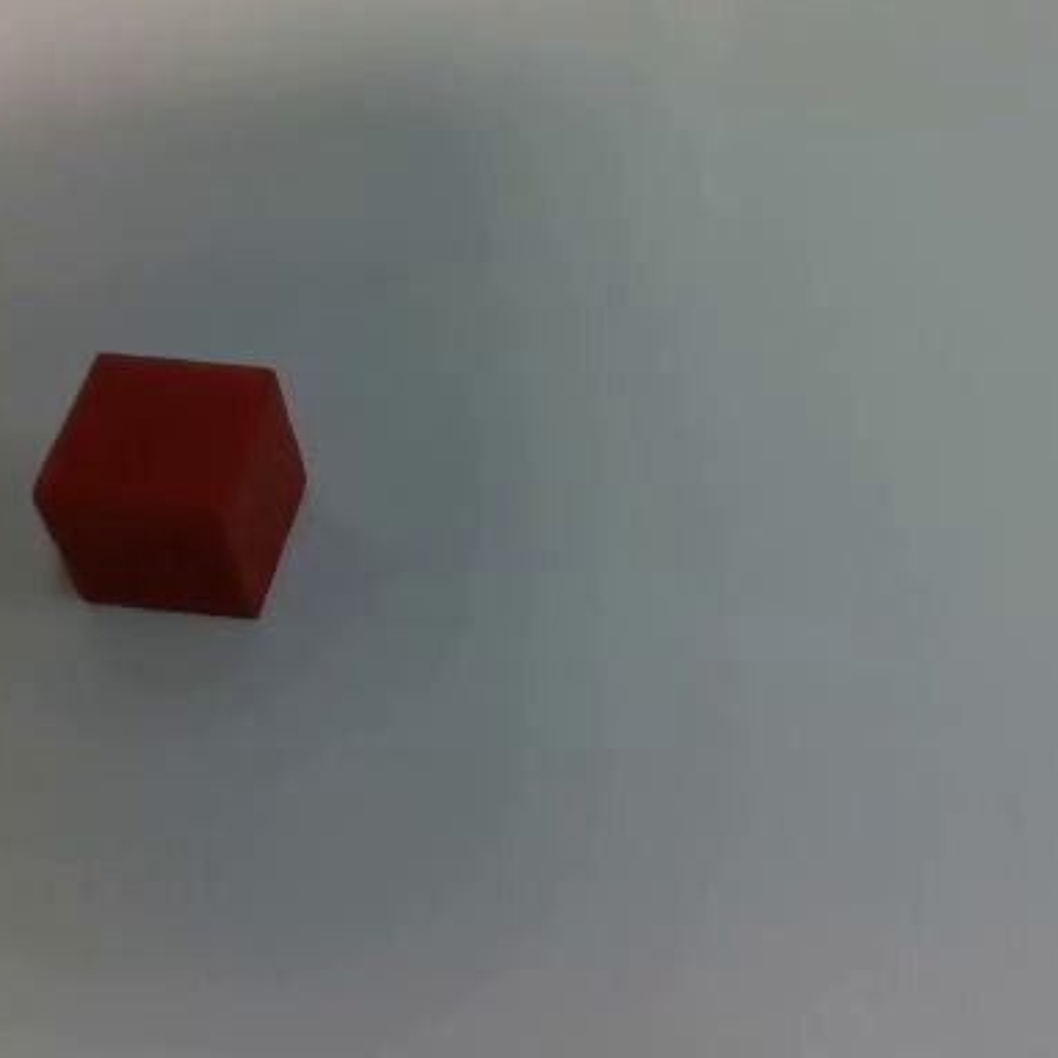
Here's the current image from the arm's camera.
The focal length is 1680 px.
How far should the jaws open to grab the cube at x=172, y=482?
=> Just about 7.3 centimetres.
